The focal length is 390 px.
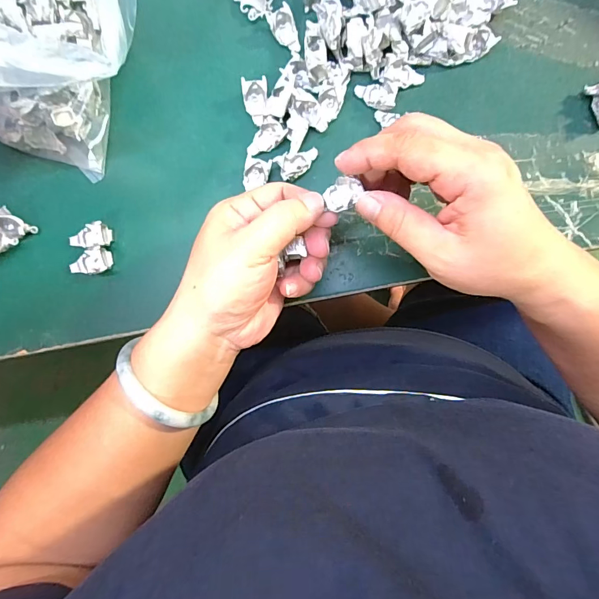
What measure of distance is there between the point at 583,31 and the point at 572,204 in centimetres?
12.7

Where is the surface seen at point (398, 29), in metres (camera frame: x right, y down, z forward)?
(0.069, -0.188, 0.264)

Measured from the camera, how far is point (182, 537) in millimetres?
161

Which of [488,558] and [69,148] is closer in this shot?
[488,558]

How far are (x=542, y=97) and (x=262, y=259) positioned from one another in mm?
239

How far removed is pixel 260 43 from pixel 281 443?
28.3 cm

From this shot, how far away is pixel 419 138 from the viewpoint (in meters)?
0.183

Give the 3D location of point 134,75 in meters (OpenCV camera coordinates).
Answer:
(-0.128, -0.175, 0.296)

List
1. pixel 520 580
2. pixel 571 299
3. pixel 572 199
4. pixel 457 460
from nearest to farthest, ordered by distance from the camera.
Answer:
pixel 520 580 < pixel 457 460 < pixel 571 299 < pixel 572 199

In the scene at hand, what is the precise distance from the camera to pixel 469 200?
0.591 feet

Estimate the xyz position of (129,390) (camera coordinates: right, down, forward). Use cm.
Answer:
(-9.5, 5.0, 22.0)

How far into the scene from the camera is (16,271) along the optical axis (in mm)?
291

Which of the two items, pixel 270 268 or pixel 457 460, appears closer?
pixel 457 460

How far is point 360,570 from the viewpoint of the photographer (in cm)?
13.4

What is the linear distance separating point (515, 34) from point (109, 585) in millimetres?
398

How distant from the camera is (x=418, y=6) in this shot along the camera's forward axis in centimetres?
26.1

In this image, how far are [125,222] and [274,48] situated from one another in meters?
0.173

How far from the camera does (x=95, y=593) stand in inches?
6.02

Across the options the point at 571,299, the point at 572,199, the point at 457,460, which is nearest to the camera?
the point at 457,460

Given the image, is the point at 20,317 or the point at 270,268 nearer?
the point at 270,268

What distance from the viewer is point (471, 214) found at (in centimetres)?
18.3

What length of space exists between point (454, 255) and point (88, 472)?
232 millimetres

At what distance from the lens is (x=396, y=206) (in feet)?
0.665
